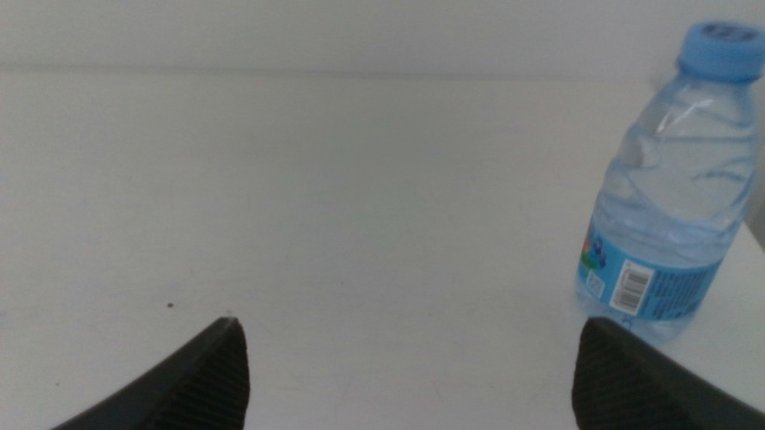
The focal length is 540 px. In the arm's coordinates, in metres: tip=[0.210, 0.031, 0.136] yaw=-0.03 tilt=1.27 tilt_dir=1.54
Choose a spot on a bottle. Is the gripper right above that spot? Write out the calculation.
Bottle: pixel (673, 196)
Spot straight below the gripper: below the picture
Error right in the picture ≈ 0.118 m
Error up in the picture ≈ 0.115 m
Picture right, in the arm's axes = (cos(yaw), sin(yaw)) = (cos(-0.03), sin(-0.03)) = (1.000, -0.030)
Picture up, in the arm's axes = (-sin(yaw), cos(yaw)) = (0.030, 1.000)
Move = error right × picture right + error up × picture up = 0.118 × (1.000, -0.030) + 0.115 × (0.030, 1.000) = (0.121, 0.111) m
Goal = tip + move = (0.210, 0.031) + (0.121, 0.111) = (0.331, 0.142) m
Length of the move = √(0.121² + 0.111²) = 0.164 m
Lined up (within 0.02 m)? 0.164 ≥ 0.02, so no
